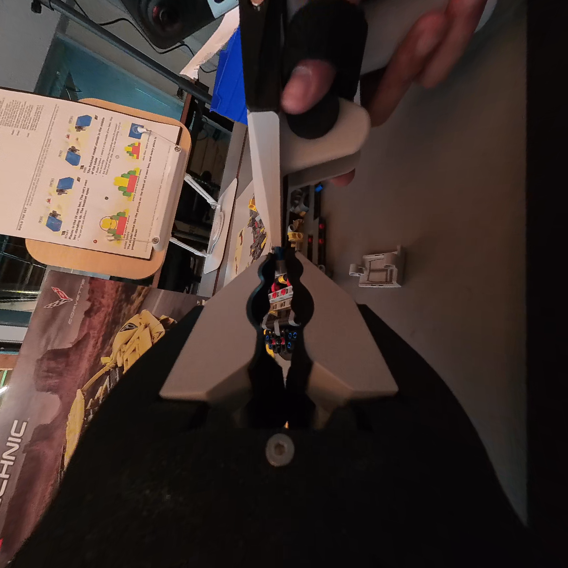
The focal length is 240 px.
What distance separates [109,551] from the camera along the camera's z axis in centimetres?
3.8

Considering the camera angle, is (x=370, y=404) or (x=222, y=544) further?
(x=370, y=404)

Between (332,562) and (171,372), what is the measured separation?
55 millimetres

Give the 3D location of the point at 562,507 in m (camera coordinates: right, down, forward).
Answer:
(0.084, 0.068, 0.072)

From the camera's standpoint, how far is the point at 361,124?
0.384 ft

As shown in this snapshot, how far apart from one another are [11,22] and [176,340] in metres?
5.315

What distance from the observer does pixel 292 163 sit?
0.401ft

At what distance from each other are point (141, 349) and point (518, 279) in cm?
46.3

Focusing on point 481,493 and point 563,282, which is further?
point 563,282

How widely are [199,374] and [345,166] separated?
138 millimetres

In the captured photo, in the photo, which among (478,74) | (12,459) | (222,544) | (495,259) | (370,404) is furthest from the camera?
(12,459)

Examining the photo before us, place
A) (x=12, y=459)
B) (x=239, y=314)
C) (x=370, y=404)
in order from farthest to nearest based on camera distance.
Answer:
(x=12, y=459) > (x=239, y=314) > (x=370, y=404)

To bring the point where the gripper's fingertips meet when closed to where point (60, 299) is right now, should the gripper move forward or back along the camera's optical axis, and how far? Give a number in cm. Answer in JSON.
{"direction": "forward", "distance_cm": 20.8}

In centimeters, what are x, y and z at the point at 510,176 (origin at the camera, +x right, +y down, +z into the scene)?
(11.0, -5.3, 11.6)

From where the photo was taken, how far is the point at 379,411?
2.38 inches

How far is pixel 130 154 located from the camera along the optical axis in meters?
0.472

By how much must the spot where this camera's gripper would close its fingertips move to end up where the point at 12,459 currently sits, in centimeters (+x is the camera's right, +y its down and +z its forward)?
(-34.4, 23.8, 15.0)

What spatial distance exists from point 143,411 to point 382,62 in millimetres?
186

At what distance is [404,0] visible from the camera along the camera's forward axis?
11.3 cm

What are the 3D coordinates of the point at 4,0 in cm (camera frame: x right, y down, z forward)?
(-332.4, -338.1, 283.8)

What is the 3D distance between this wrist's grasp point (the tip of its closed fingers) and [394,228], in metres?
0.082

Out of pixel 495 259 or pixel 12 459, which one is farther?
pixel 12 459

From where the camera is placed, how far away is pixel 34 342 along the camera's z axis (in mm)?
337

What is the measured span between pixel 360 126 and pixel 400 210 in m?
0.070

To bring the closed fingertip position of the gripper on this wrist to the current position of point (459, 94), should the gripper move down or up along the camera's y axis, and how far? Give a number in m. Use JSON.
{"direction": "up", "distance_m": 0.102}

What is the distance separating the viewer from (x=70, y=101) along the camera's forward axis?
468mm

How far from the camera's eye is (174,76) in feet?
2.163
